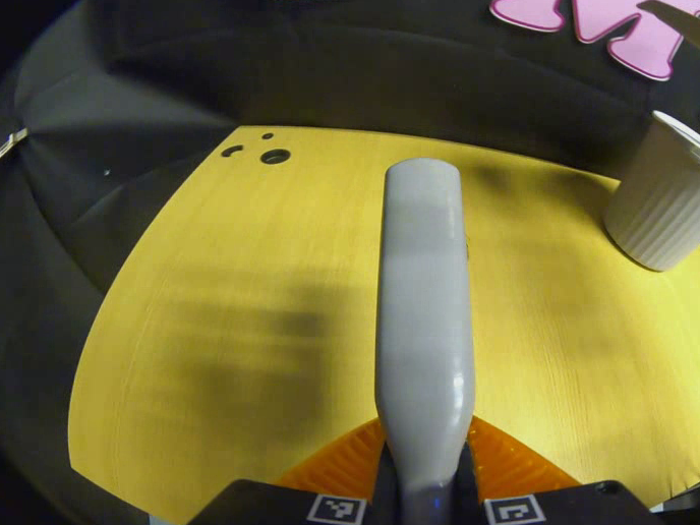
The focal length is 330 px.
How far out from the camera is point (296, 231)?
1.333 feet

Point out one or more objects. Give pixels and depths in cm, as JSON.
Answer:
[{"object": "broom", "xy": [423, 304], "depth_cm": 11.0}, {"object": "bin", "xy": [674, 201], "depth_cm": 26.6}, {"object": "desk", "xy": [267, 304], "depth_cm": 33.3}]

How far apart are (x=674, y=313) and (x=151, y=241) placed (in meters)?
0.77

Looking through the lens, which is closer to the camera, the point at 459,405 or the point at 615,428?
the point at 459,405

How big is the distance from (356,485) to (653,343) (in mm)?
424

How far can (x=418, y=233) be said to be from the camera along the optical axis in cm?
12.3

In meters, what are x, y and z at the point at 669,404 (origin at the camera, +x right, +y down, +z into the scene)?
(0.354, 0.193, 0.201)

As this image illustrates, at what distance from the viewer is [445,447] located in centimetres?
8.8

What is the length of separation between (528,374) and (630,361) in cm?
14.6

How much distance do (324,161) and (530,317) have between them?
415 mm

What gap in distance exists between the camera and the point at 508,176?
0.51 m

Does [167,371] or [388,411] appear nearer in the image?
[388,411]

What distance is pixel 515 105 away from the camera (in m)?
0.47

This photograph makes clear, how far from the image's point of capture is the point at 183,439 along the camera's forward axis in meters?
0.23

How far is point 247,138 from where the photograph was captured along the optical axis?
23.24 inches

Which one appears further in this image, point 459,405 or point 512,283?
point 512,283

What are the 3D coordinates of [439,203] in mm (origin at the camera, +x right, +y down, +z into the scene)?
(36, -27, 127)

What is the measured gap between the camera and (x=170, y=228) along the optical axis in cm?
41.8
